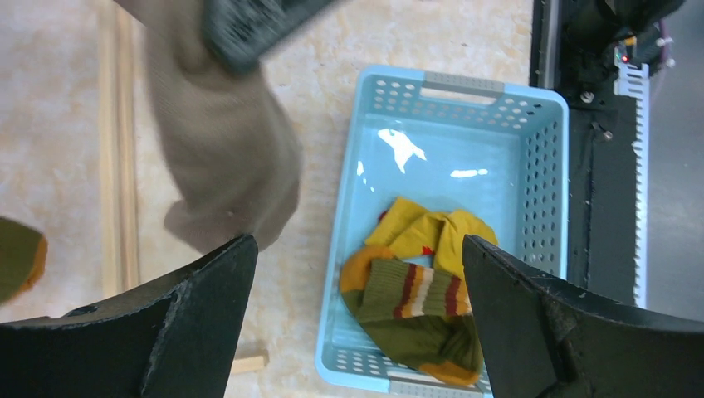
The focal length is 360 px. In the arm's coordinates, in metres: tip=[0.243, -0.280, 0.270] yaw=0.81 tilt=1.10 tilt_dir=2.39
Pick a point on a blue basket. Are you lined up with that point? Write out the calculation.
Blue basket: at (448, 151)
Going straight down, the gripper lands at: (362, 269)
Offset right in the image ≈ 0.102 m
Offset up in the image ≈ 0.138 m
Image right, in the arm's axes = (cos(yaw), sin(yaw)) = (cos(0.81), sin(0.81)) = (0.689, 0.724)
Image up, in the arm's axes = (-sin(yaw), cos(yaw)) = (-0.724, 0.689)
Move = offset right · image right + offset up · image up = 0.102 · (0.689, 0.724) + 0.138 · (-0.724, 0.689) = (-0.030, 0.169) m
Goal = tip + move = (0.243, -0.280) + (-0.030, 0.169) = (0.213, -0.111) m
Distance to move = √((-0.030)² + 0.169²) = 0.172 m
Lined up (within 0.02 m)? 0.172 ≥ 0.02, so no
